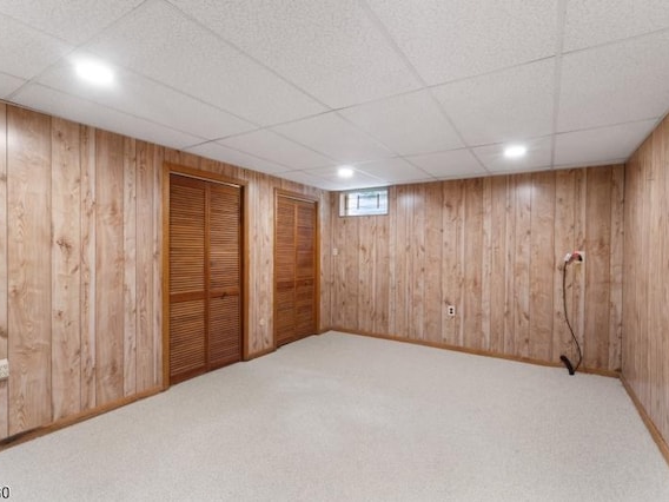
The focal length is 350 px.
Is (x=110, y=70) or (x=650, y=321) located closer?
(x=110, y=70)

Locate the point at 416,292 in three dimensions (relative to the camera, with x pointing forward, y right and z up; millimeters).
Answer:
(5086, 1177, -605)

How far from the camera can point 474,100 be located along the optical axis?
221 centimetres

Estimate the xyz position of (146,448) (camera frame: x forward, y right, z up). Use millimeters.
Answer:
(2328, -1276, -1338)

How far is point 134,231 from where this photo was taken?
120 inches

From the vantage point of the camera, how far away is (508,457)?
233 cm

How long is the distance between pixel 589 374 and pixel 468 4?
13.7 feet

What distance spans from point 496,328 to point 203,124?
410cm

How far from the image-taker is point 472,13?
1.40 meters

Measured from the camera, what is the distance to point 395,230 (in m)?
5.28

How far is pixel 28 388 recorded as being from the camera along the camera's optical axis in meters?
2.39

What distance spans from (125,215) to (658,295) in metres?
4.25

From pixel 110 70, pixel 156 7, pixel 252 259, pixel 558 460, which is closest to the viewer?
pixel 156 7

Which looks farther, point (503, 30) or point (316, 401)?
point (316, 401)

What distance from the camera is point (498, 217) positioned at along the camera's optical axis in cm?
453

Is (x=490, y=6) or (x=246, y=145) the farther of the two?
(x=246, y=145)

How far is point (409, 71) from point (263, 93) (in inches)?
34.2

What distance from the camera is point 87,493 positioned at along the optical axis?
1.89 m

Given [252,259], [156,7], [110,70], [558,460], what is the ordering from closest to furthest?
[156,7] → [110,70] → [558,460] → [252,259]

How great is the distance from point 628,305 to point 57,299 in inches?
204

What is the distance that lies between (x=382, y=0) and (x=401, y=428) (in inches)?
106

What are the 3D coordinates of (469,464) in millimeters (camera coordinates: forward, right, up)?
(2245, 853, -1358)

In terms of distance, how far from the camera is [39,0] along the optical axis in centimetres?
129
